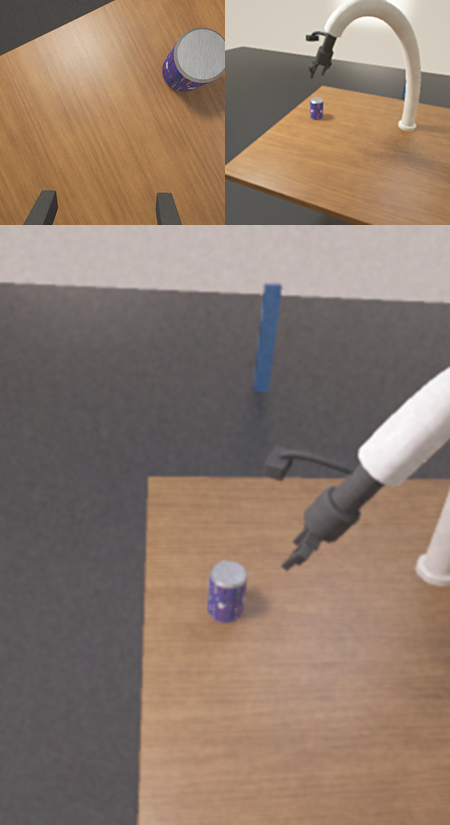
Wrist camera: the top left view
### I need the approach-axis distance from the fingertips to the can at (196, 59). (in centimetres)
22.8 cm

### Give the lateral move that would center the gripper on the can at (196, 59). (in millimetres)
Right: 101 mm

